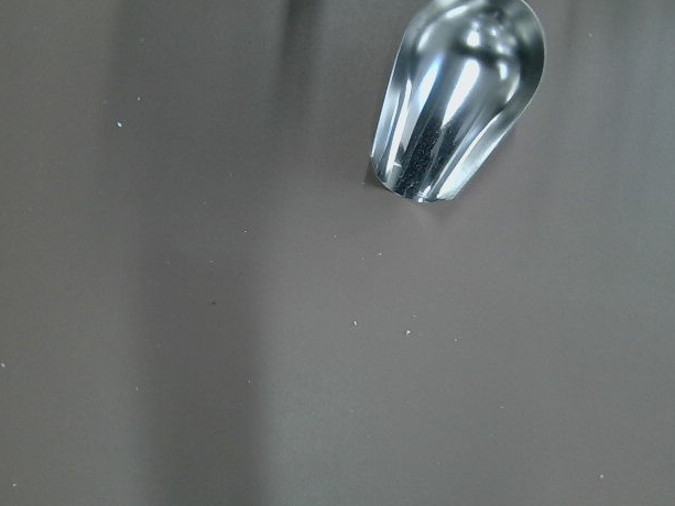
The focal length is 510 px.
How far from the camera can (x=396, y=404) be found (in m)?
0.388

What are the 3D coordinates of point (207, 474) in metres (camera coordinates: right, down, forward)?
(-0.098, 0.168, 0.387)

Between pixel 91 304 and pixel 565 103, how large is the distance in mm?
383

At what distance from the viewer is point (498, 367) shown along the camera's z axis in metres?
0.389

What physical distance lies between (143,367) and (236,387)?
0.070 meters

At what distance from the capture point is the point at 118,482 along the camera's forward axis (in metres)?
0.385

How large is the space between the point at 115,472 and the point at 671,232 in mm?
460

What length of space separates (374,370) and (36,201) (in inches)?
10.95

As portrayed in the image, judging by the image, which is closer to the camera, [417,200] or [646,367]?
[417,200]

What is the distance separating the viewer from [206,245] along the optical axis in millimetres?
377

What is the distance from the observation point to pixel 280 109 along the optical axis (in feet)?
1.226

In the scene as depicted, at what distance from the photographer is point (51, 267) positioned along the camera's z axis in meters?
0.375

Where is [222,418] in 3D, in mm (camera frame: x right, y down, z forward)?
(-86, 125, 385)

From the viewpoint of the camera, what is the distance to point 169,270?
37.7cm

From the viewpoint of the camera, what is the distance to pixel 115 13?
1.203ft

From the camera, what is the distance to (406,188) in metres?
0.367

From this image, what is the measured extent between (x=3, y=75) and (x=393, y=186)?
29.2 cm

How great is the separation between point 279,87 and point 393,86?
86mm

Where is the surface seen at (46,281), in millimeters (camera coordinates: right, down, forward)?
(-213, 21, 375)
